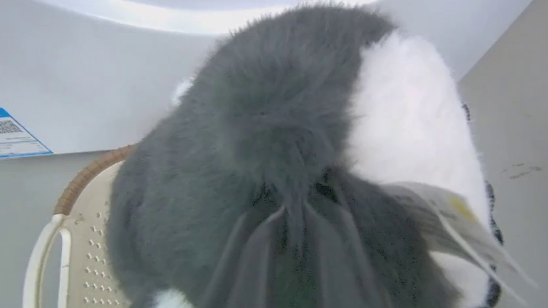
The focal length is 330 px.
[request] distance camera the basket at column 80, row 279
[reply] 307mm.
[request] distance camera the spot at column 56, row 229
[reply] 285mm.
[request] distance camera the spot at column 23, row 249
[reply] 422mm.
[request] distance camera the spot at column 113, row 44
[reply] 288mm.
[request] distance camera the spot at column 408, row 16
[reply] 292mm.
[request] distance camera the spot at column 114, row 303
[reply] 344mm.
